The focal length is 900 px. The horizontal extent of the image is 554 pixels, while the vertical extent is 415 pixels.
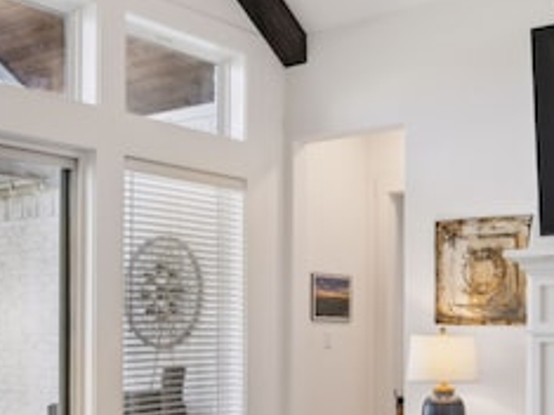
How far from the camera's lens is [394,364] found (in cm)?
673

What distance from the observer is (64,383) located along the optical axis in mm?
4584

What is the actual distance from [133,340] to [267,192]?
137 cm

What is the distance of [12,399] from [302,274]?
7.05 ft

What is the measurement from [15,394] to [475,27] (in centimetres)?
313

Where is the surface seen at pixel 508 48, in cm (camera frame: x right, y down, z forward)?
(124, -84, 498)

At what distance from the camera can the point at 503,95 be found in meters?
4.96

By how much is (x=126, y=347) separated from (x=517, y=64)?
2.58 m

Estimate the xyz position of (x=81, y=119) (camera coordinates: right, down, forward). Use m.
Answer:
(-0.98, -0.43, 4.62)

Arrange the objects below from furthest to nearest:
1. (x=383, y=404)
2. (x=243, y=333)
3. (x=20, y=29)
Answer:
(x=383, y=404), (x=243, y=333), (x=20, y=29)

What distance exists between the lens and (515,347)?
477cm

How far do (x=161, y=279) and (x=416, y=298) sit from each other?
4.79ft

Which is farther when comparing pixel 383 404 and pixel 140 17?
pixel 383 404

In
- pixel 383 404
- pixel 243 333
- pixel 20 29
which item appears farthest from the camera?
pixel 383 404

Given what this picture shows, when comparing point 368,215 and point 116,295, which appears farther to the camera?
point 368,215

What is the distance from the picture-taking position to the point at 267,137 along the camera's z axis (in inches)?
227

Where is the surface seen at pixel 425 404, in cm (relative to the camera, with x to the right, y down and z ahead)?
(78, 104, 466)

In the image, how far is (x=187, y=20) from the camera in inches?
209

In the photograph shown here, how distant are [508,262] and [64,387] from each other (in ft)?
7.98

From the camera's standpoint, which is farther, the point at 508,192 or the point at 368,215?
the point at 368,215

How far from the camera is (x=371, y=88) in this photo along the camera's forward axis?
5.52m

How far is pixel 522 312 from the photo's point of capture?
478 cm

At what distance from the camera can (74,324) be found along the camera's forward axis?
183 inches
